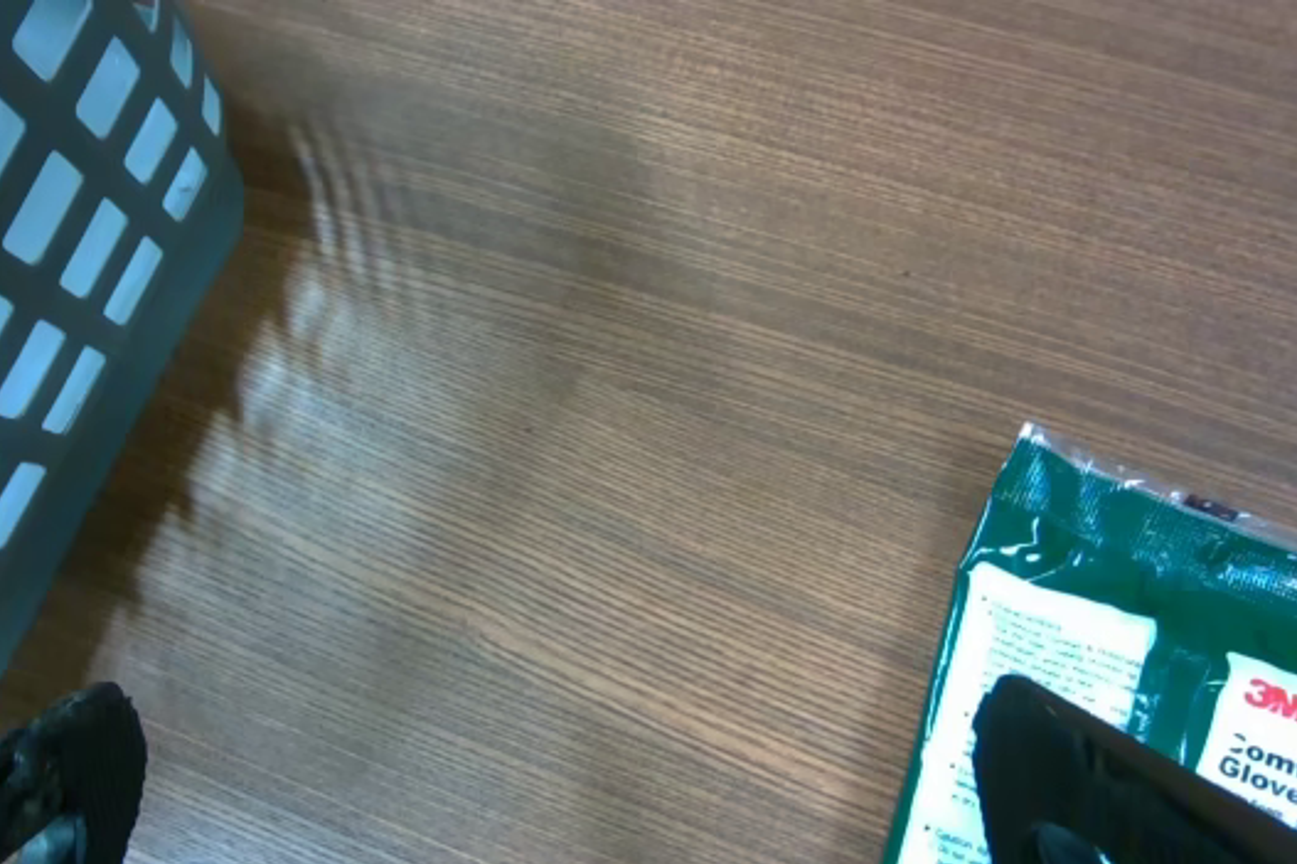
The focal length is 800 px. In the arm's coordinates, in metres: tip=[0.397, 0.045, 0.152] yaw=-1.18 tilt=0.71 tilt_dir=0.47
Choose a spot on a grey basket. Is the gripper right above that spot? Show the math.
Grey basket: at (8, 183)
Where the gripper would land: (592, 680)
Gap right in the picture ≈ -0.131 m
Gap up in the picture ≈ 0.110 m
Picture right, in the arm's axes = (cos(yaw), sin(yaw)) = (cos(-1.18), sin(-1.18)) = (0.381, -0.925)
Picture up, in the arm's axes = (-sin(yaw), cos(yaw)) = (0.925, 0.381)
Move = gap right × picture right + gap up × picture up = -0.131 × (0.381, -0.925) + 0.110 × (0.925, 0.381) = (0.052, 0.163) m
Goal = tip + move = (0.397, 0.045) + (0.052, 0.163) = (0.449, 0.208) m
Length of the move = √(0.052² + 0.163²) = 0.171 m
Lined up (within 0.02 m)? 0.171 ≥ 0.02, so no
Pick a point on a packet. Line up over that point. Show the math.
Packet: at (1140, 599)
Where the gripper would land: (592, 680)
Gap right in the picture ≈ 0.163 m
Gap up in the picture ≈ 0.026 m
Picture right, in the arm's axes = (cos(yaw), sin(yaw)) = (cos(-1.18), sin(-1.18)) = (0.381, -0.925)
Picture up, in the arm's axes = (-sin(yaw), cos(yaw)) = (0.925, 0.381)
Move = gap right × picture right + gap up × picture up = 0.163 × (0.381, -0.925) + 0.026 × (0.925, 0.381) = (0.086, -0.141) m
Goal = tip + move = (0.397, 0.045) + (0.086, -0.141) = (0.483, -0.096) m
Length of the move = √(0.086² + (-0.141)²) = 0.165 m
Lined up already (within 0.02 m)? 0.165 ≥ 0.02, so no
